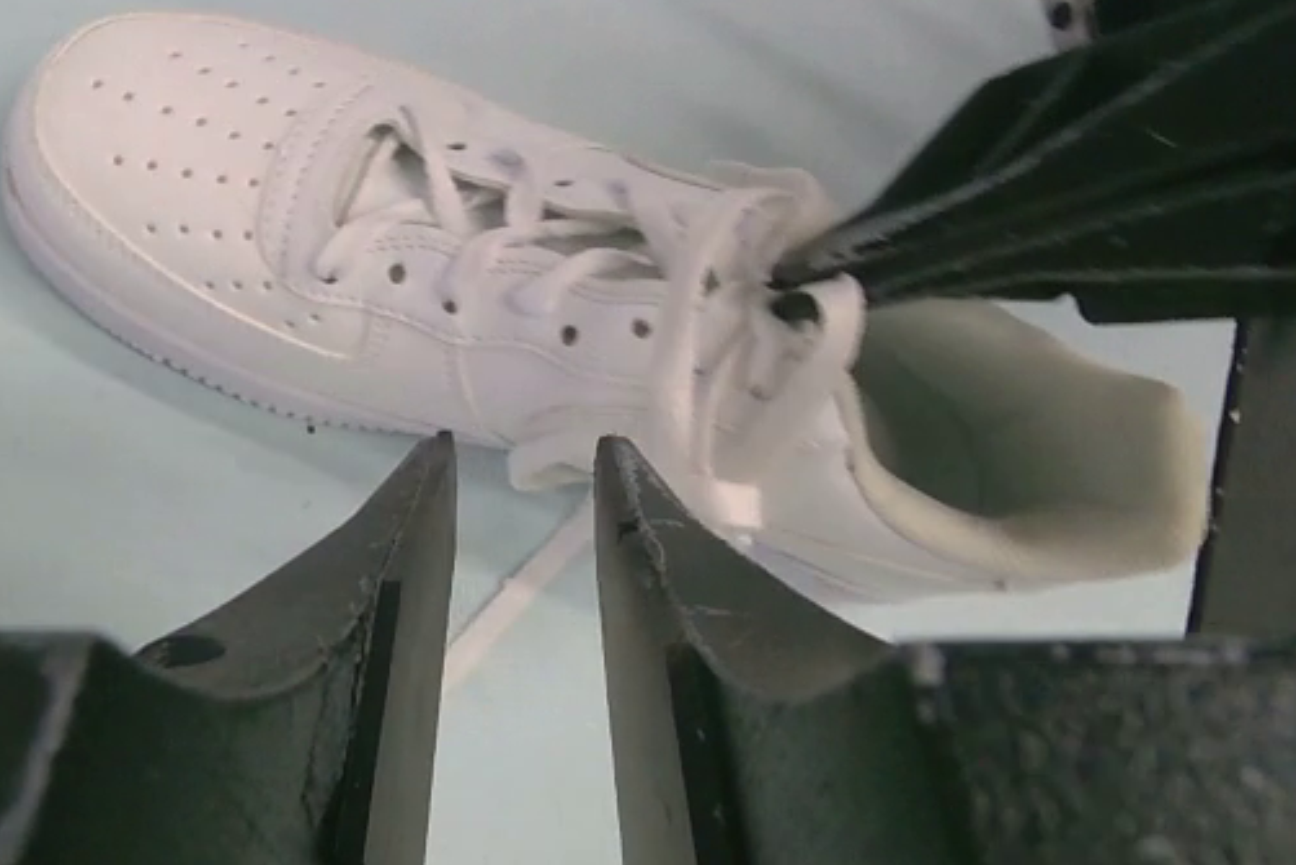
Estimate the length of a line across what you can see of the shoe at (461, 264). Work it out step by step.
Physical size ≈ 27.0 cm
Opposite edges: (13, 112), (1203, 517)
Size in the image = √((1203 - 13)² + (517 - 112)²) = 1257 px
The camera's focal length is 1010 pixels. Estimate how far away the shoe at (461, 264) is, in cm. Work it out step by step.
Depth = focal length · physical size / size in the image = 1010 · 27.0 / 1257 = 21.7 cm
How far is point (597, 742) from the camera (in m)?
0.282
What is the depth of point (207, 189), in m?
0.216
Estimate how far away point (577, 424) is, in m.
0.218
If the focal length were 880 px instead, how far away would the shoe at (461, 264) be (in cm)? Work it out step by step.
Depth = focal length · physical size / size in the image = 880 · 27.0 / 1257 = 18.9 cm
